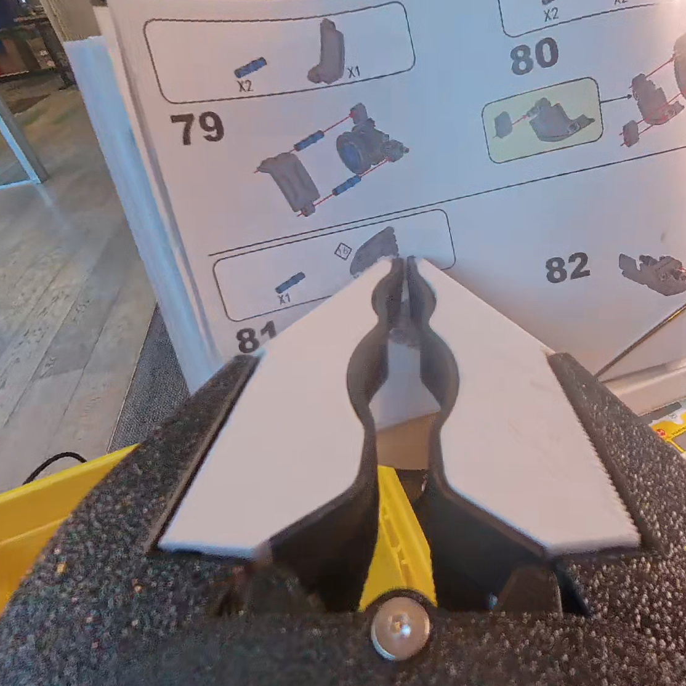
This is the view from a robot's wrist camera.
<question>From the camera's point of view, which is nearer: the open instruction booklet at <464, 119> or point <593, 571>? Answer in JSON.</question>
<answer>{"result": "point <593, 571>"}</answer>
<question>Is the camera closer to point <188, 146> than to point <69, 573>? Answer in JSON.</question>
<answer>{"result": false}</answer>
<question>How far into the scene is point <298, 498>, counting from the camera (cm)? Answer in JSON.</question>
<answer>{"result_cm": 7.3}</answer>
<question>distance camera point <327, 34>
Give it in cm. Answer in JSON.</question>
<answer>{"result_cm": 12.7}</answer>
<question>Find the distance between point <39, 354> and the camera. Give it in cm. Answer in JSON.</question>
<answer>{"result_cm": 185.7}</answer>
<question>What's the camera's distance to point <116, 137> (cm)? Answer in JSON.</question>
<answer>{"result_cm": 12.7}</answer>
